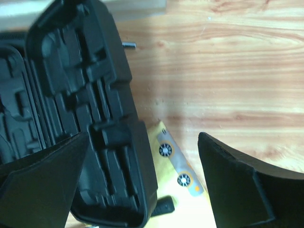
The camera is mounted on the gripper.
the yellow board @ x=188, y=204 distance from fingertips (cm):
17
